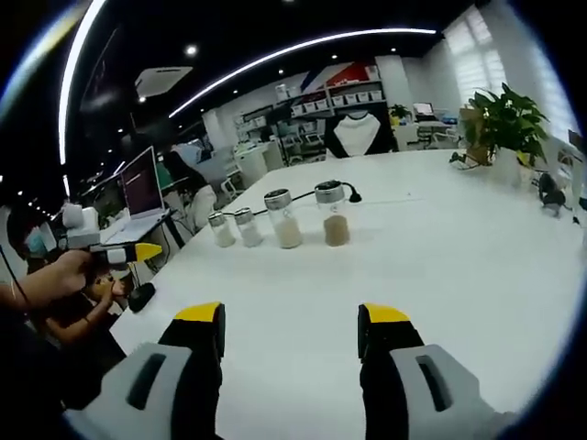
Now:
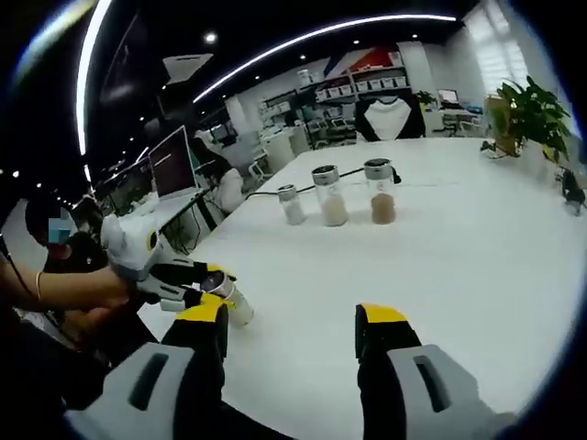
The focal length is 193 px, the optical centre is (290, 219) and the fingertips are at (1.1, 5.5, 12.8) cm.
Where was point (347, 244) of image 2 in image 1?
[300, 265]
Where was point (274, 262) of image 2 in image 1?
[228, 285]
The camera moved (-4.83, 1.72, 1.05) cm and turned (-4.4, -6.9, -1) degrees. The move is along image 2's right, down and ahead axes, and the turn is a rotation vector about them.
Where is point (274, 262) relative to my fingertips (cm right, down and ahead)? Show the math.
Match in image 1: (228, 285)
Lens distortion: too large to triangulate
Estimated depth ≈ 37.0 cm
Right of the camera ≈ -3.2 cm
Down from the camera ≈ 8.4 cm
From the fingertips = (right, down, depth) - fingertips = (-3.2, 8.4, 37.0) - (1.1, 5.5, 12.8) = (-4.3, 2.9, 24.2) cm
Between the fingers? no
